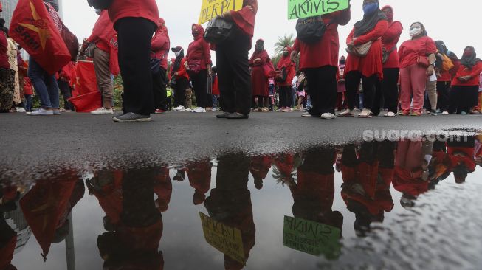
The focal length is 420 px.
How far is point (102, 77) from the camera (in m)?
4.478
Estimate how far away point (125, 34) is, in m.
2.988
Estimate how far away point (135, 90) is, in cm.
308.5
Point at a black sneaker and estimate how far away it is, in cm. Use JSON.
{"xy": [131, 118], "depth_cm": 314.4}
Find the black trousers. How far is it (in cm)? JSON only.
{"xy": [136, 63], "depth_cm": 304.5}
